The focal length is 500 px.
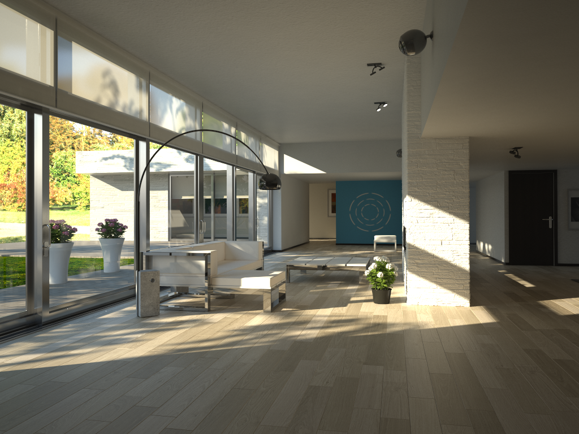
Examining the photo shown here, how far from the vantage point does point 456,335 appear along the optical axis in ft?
14.4

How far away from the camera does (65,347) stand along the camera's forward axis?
402cm

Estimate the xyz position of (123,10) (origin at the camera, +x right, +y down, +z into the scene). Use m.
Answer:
(-1.61, -1.94, 4.87)

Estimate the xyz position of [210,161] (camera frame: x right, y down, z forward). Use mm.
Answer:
(-1425, -879, 9058)

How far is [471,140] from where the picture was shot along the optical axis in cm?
611

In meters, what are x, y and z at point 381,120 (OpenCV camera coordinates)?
(1.97, -1.91, 10.66)

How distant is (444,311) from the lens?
5459 millimetres

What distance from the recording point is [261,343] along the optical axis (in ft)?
13.6

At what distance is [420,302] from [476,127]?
2.08 m

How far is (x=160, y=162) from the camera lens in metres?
7.13

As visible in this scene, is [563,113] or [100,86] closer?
[563,113]

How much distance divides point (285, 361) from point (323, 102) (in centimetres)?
609

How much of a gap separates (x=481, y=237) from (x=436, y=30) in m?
10.5

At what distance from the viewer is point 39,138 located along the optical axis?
481 cm

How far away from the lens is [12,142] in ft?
15.1

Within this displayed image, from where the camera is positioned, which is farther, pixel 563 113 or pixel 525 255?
pixel 525 255

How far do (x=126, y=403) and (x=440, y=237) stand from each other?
4.06 m

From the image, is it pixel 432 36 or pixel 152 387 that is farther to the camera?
pixel 432 36

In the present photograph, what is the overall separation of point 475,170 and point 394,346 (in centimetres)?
716

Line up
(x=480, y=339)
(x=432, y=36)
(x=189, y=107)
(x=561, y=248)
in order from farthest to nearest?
(x=561, y=248)
(x=189, y=107)
(x=480, y=339)
(x=432, y=36)

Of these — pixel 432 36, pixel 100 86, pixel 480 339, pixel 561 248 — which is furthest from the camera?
pixel 561 248

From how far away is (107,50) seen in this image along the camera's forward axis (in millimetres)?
5694

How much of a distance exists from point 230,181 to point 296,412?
25.4ft
